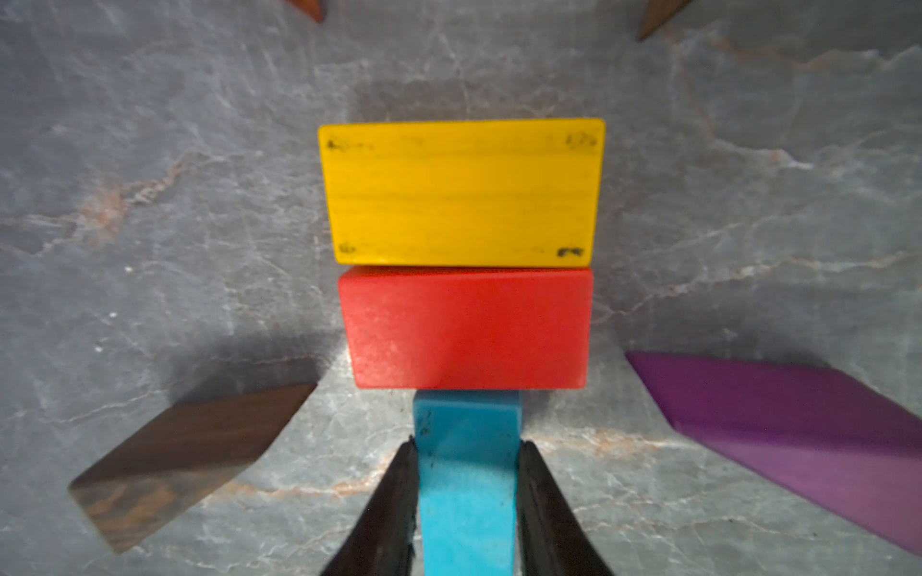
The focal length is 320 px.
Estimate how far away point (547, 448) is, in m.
0.106
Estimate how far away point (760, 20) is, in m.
0.070
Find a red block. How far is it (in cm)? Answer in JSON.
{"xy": [443, 329], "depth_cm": 8.0}
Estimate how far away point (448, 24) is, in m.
0.074
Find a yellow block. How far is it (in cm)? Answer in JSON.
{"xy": [443, 193], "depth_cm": 7.2}
